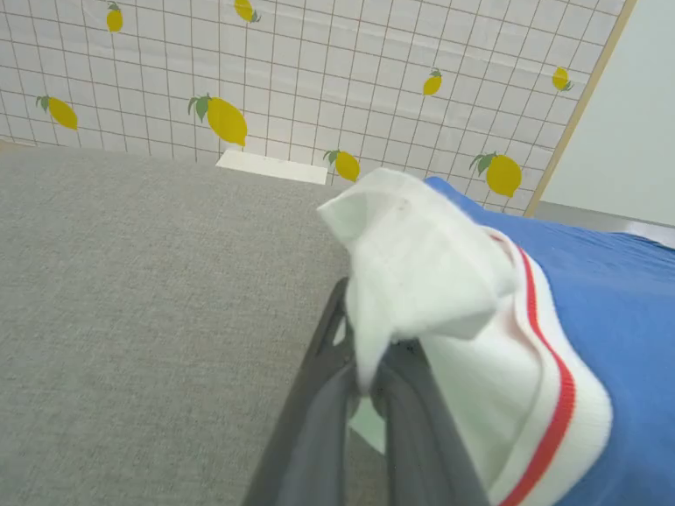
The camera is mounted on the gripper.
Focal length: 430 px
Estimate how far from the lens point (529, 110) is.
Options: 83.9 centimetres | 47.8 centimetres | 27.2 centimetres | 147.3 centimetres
83.9 centimetres
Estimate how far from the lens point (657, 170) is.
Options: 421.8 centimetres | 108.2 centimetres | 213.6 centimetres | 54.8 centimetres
108.2 centimetres
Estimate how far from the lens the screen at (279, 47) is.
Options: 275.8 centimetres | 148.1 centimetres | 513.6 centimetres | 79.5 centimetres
79.5 centimetres
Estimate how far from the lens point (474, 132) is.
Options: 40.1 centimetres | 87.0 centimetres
87.0 centimetres
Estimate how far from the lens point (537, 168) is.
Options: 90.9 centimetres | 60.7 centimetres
90.9 centimetres
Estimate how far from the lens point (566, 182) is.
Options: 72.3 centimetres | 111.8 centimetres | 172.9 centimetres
111.8 centimetres
